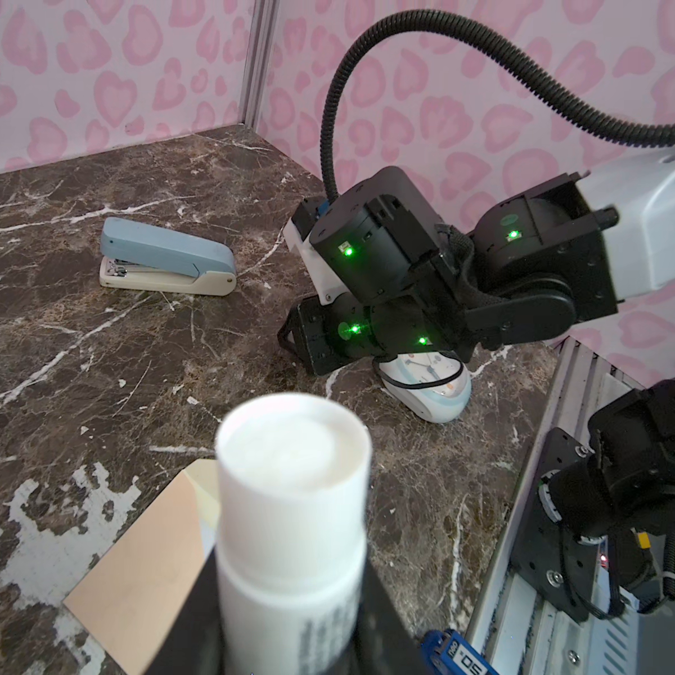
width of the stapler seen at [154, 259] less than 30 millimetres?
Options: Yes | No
No
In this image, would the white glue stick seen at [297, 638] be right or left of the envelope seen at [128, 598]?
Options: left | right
right
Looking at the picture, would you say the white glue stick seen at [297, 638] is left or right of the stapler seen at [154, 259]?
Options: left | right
right
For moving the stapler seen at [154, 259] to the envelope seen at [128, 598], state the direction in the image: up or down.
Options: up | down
down
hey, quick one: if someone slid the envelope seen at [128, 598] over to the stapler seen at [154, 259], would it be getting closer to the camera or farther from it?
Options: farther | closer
farther
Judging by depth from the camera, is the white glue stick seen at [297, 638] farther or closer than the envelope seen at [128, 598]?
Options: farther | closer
closer
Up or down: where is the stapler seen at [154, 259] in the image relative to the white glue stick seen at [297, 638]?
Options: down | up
up
